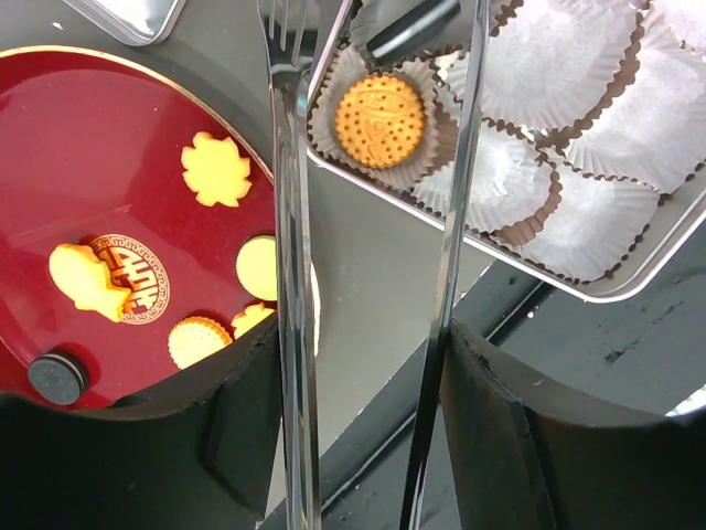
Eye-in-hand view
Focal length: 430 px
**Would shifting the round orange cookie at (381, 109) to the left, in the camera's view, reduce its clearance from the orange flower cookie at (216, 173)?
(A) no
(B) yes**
(B) yes

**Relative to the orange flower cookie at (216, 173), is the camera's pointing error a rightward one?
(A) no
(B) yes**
(B) yes

